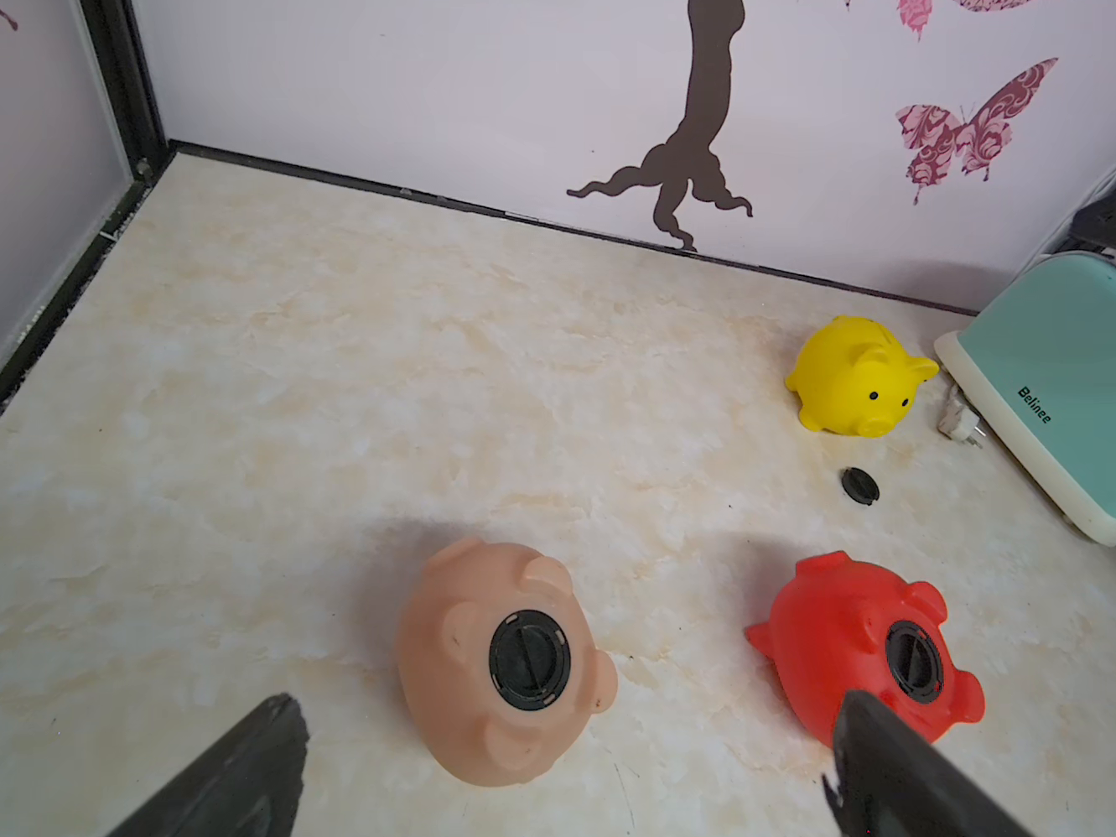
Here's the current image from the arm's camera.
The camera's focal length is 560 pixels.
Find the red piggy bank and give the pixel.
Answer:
(x=841, y=634)
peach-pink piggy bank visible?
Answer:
Yes
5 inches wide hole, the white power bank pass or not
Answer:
Not in this picture
